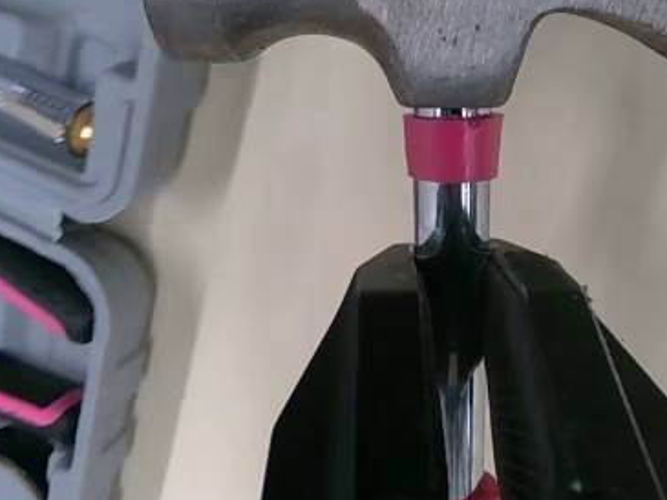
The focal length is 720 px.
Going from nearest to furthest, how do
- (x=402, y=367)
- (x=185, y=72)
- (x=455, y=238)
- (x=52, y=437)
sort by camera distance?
(x=402, y=367) → (x=455, y=238) → (x=185, y=72) → (x=52, y=437)

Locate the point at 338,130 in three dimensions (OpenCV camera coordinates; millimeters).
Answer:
(1, -25, 146)

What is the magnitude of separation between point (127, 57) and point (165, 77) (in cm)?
2.0

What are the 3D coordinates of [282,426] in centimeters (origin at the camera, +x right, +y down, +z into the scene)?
(-0.5, 1.7, 7.0)

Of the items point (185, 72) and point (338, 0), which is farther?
point (185, 72)

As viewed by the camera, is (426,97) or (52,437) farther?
(52,437)

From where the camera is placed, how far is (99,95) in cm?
14.8

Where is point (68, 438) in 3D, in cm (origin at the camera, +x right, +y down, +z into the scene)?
(-6.6, 4.7, 18.9)

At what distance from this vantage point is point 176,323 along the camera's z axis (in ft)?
0.587

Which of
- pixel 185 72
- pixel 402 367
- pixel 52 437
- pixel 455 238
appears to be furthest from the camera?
pixel 52 437

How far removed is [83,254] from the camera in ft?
0.534

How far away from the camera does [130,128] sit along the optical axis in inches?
5.80

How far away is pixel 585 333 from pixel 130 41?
121 mm

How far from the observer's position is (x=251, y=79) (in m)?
0.152

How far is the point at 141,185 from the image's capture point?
0.494 feet

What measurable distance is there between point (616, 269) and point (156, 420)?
0.121 meters

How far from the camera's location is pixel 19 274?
0.174 meters

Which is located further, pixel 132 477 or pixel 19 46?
pixel 132 477

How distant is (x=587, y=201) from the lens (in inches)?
5.20

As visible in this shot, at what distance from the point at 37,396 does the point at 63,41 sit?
0.088m

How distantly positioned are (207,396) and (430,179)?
0.107 meters

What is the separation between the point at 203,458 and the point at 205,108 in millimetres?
88

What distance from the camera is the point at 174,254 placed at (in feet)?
0.568
